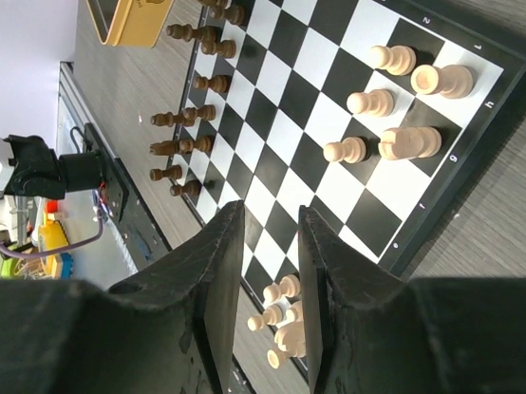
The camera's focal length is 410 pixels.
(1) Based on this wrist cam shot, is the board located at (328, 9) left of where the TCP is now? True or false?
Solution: False
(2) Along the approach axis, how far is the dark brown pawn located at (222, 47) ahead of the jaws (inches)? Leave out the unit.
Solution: 8.1
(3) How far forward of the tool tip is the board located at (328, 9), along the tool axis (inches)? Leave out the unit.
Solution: 6.4
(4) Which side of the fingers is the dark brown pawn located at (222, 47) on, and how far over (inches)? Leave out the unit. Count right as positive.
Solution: -1.7
